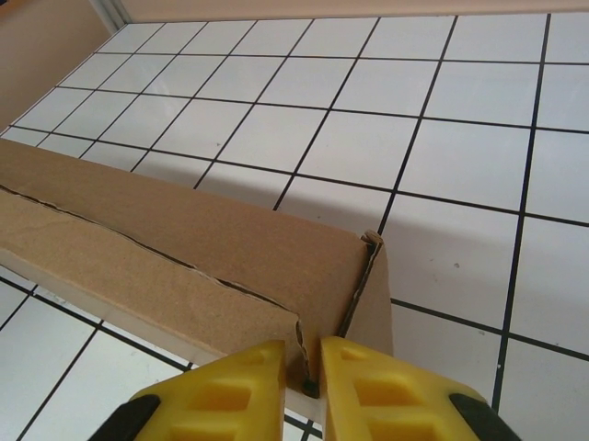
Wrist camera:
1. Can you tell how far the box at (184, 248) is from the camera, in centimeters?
13 cm
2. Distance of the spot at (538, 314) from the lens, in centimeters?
24 cm
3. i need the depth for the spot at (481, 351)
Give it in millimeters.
231 mm
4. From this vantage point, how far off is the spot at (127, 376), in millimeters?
276 mm
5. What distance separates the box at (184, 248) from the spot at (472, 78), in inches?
15 in
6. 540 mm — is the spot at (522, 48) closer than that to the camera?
yes
